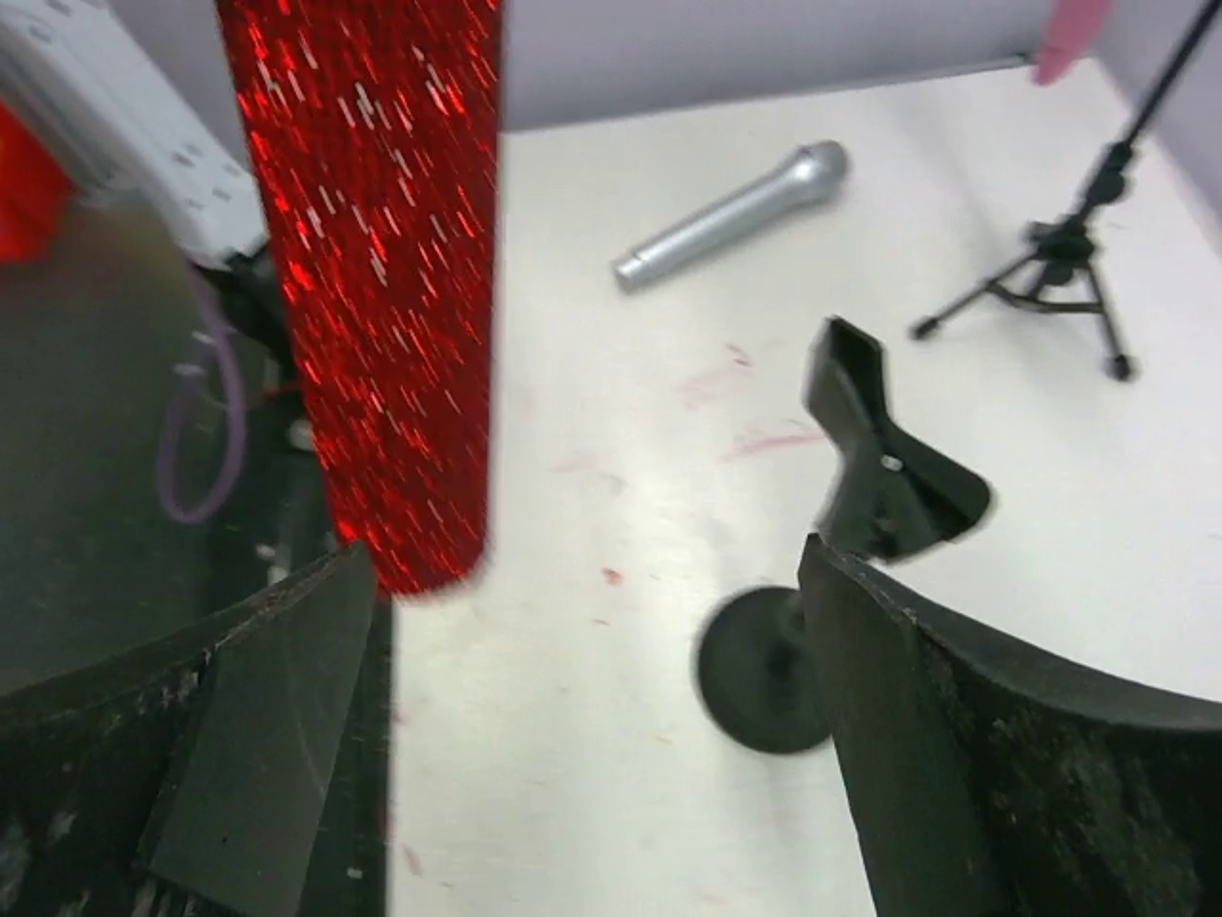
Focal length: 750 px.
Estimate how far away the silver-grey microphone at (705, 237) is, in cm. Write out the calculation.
Physical size ≈ 23.2 cm
Opposite edges: (623, 288), (845, 153)
Size in pixels = √((845 - 623)² + (288 - 153)²) = 260 px
Depth = focal length × physical size / size in pixels = 750 × 23.2 / 260 = 66.9 cm
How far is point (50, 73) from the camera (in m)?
0.41
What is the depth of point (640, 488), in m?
0.57
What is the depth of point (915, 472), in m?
0.22
